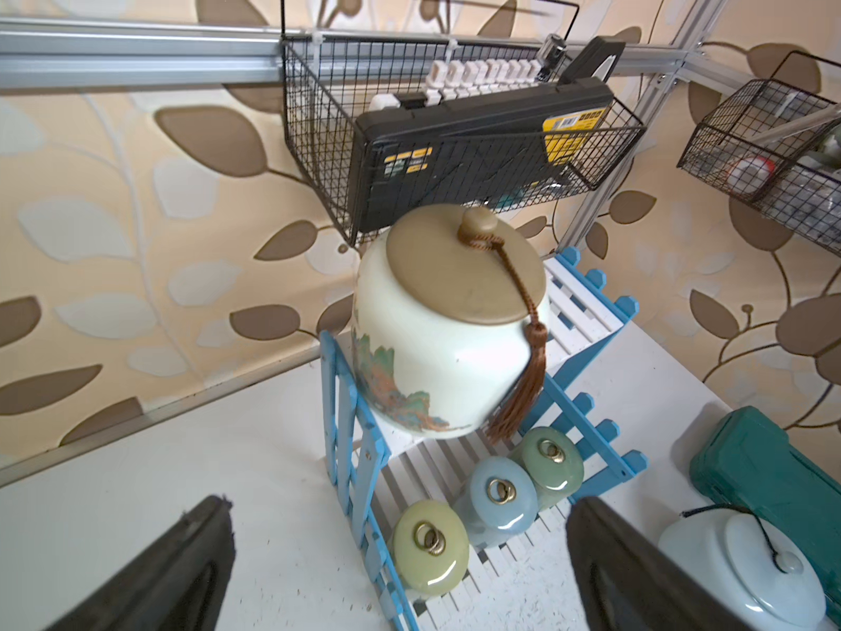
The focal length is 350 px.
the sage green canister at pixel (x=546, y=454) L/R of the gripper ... right
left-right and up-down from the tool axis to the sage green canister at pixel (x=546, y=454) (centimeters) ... 17.5 right and 24.9 down
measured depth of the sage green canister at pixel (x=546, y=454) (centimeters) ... 42.9
